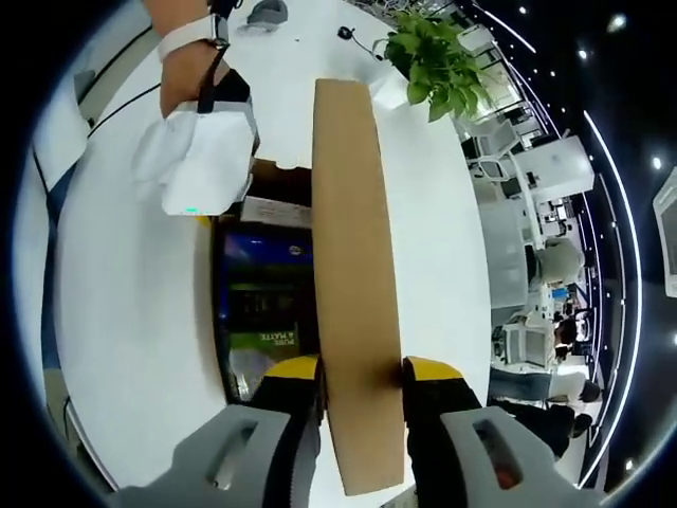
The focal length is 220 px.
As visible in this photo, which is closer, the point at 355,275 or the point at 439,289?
the point at 355,275

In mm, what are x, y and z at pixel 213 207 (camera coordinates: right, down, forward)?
(-96, -34, 130)

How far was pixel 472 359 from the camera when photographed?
1.969 ft

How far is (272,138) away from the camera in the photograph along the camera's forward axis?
0.328 meters

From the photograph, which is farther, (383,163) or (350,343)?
(383,163)

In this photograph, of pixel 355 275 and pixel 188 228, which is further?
pixel 188 228

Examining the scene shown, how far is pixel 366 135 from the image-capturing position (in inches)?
4.58

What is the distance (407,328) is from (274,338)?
11.66 inches

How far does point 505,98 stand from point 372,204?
20.242 feet

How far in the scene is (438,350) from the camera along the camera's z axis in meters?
0.491

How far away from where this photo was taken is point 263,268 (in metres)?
0.238

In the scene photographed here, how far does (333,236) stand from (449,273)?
53.5 centimetres

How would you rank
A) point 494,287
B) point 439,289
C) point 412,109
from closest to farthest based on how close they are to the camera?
point 439,289 < point 412,109 < point 494,287

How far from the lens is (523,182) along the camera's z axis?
7.041ft

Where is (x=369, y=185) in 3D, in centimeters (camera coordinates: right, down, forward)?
(0.9, -3.7, 11.2)

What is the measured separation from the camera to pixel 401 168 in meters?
0.522

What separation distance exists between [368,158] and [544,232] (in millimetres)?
4777

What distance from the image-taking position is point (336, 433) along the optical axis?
0.291 ft

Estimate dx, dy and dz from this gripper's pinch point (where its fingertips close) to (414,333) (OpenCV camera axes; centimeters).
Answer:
(12.1, 10.9, 31.9)

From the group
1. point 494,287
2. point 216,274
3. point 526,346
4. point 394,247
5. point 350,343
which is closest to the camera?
point 350,343

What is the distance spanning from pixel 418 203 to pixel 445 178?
0.233 metres

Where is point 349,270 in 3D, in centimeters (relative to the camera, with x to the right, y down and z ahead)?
(-0.1, 0.6, 10.4)

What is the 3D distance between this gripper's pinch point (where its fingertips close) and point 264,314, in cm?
14.8

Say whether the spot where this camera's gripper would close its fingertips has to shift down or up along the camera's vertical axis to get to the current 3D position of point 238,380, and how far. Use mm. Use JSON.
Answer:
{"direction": "down", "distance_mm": 81}

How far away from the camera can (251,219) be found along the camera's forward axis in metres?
0.236

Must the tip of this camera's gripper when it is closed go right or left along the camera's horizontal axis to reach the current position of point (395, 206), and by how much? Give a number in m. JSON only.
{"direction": "right", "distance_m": 0.082}

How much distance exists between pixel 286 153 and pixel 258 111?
0.356ft
